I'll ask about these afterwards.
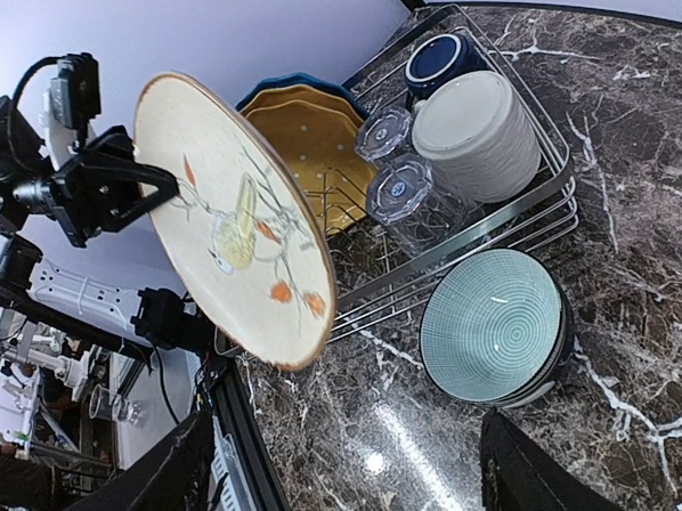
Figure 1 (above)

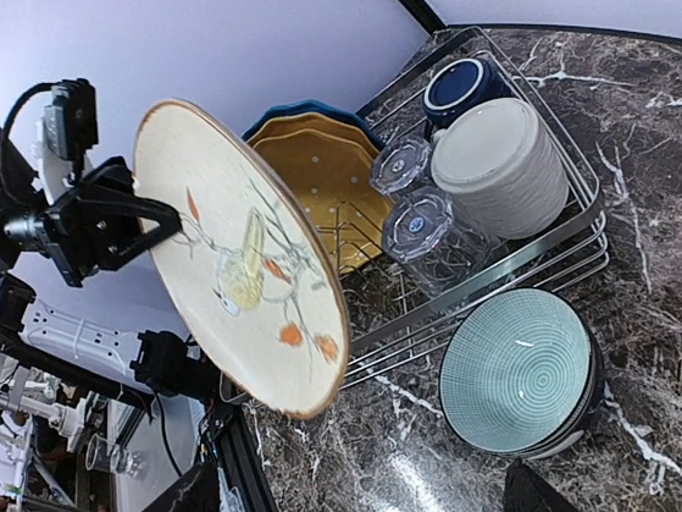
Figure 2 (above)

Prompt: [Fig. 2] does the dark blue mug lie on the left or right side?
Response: right

